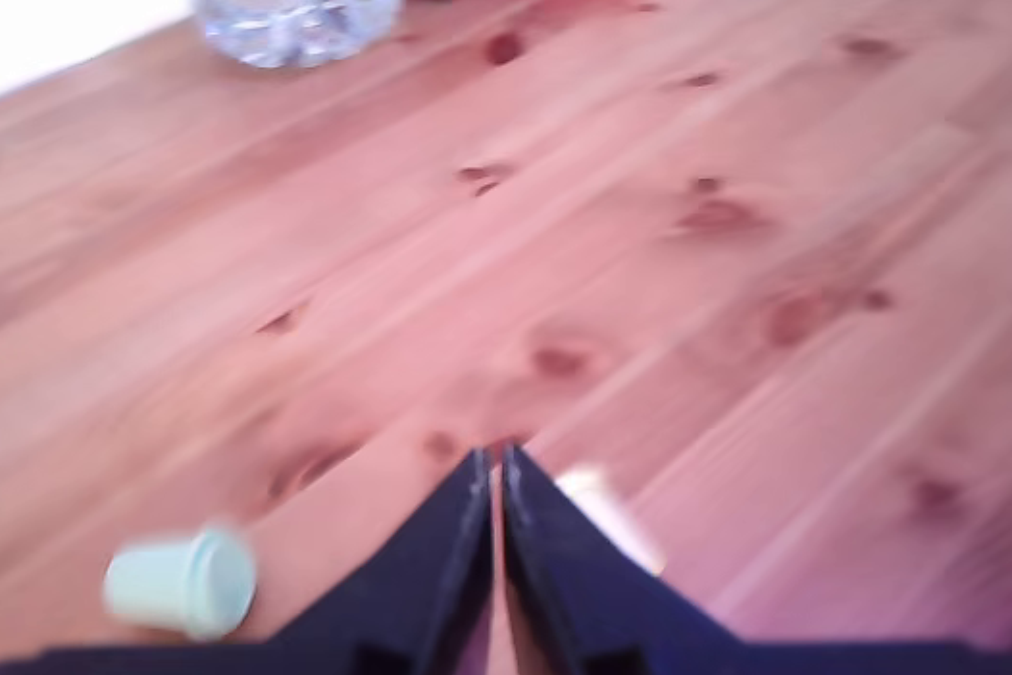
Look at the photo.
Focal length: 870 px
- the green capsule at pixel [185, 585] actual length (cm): 5.2
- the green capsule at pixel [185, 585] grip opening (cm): 3.1
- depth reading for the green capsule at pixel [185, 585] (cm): 29.2
